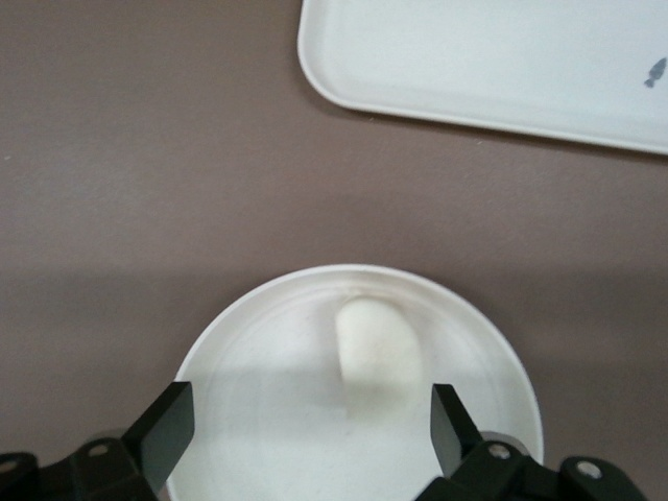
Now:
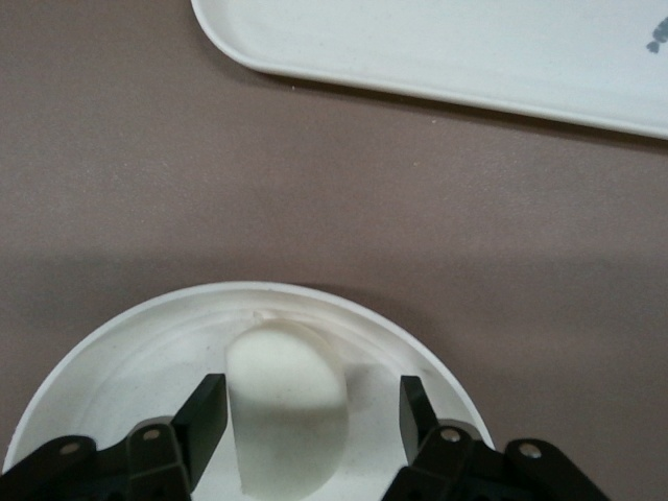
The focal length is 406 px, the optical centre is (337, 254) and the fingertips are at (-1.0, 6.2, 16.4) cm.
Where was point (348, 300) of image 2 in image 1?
[423, 277]
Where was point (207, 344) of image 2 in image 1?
[308, 315]
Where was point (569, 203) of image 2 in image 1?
[585, 203]
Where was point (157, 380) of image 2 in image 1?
[268, 343]
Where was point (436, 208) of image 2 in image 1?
[482, 209]
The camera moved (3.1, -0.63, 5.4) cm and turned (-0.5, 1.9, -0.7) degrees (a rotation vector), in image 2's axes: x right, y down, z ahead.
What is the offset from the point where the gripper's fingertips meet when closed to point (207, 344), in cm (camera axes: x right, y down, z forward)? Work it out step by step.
Match in image 1: (308, 315)
Lens distortion: small
Corrected for the turn = (308, 315) rotated by (0.5, -1.9, 0.7) degrees = (294, 311)
Disparity in x = 294 − 207 = 87 px
Pixels from centre = 294 − 337 = -43 px
Depth = (focal length × move right − pixels from centre × move ahead) ÷ disparity = (406 × 3.1 − (-43) × 5.4) ÷ 87 = (1258.6 − (-232.2)) ÷ 87 = 1490.8 ÷ 87 = 17.1 cm
Right of the camera = (x − centre x) × depth ÷ focal length = (207 − 337) × 17.1 ÷ 406 = -5.5 cm
Down from the camera = (y − centre y) × depth ÷ focal length = (344 − 254) × 17.1 ÷ 406 = 3.8 cm
From the fingertips = (right, down, depth) − fingertips = (-5.5, 3.8, 17.1) − (-1.0, 6.2, 16.4) = (-4.5, -2.4, 0.7) cm
Between the fingers? no
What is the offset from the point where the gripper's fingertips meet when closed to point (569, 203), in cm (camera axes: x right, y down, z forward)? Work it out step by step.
Match in image 1: (585, 203)
Lens distortion: small
Corrected for the turn = (585, 203) rotated by (0.5, -1.9, 0.7) degrees = (568, 203)
Disparity in x = 568 − 569 = -1 px, too small to triangulate
Estimated depth ≈ 17.2 cm
Right of the camera = (x − centre x) × depth ÷ focal length = (569 − 337) × 17.2 ÷ 406 = 9.8 cm
Down from the camera = (y − centre y) × depth ÷ focal length = (203 − 254) × 17.2 ÷ 406 = -2.2 cm
From the fingertips = (right, down, depth) − fingertips = (9.8, -2.2, 17.2) − (-1.0, 6.2, 16.4) = (10.8, -8.4, 0.8) cm
Between the fingers? no
